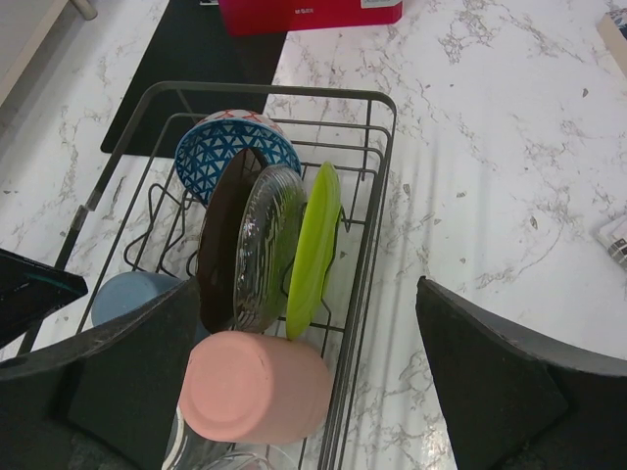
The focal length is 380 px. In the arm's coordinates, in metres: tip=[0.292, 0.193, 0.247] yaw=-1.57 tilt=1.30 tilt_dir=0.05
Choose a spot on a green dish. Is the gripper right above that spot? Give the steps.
Green dish: at (315, 245)
Where the gripper would land: (355, 359)
Offset right in the picture ~ -0.013 m
Offset up in the picture ~ 0.061 m
Picture right, in the arm's axes = (cos(yaw), sin(yaw)) = (cos(-1.57), sin(-1.57)) = (0.001, -1.000)
Picture up, in the arm's axes = (-sin(yaw), cos(yaw)) = (1.000, 0.001)
Move = offset right * picture right + offset up * picture up = -0.013 * (0.001, -1.000) + 0.061 * (1.000, 0.001) = (0.061, 0.013) m
New position = tip + move = (0.292, 0.193) + (0.061, 0.013) = (0.353, 0.206) m
Length of the move = sqrt(0.061**2 + 0.013**2) = 0.062 m
Lined up (within 0.02 m)? 0.062 >= 0.02, so no
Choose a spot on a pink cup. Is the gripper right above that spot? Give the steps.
Pink cup: at (255, 386)
Where the gripper would land: (355, 359)
Offset right in the picture ~ -0.046 m
Offset up in the picture ~ -0.031 m
Picture right, in the arm's axes = (cos(yaw), sin(yaw)) = (cos(-1.57), sin(-1.57)) = (0.001, -1.000)
Picture up, in the arm's axes = (-sin(yaw), cos(yaw)) = (1.000, 0.001)
Move = offset right * picture right + offset up * picture up = -0.046 * (0.001, -1.000) + (-0.031) * (1.000, 0.001) = (-0.031, 0.046) m
New position = tip + move = (0.292, 0.193) + (-0.031, 0.046) = (0.261, 0.239) m
Length of the move = sqrt((-0.031)**2 + 0.046**2) = 0.055 m
Lined up (within 0.02 m)? 0.055 >= 0.02, so no
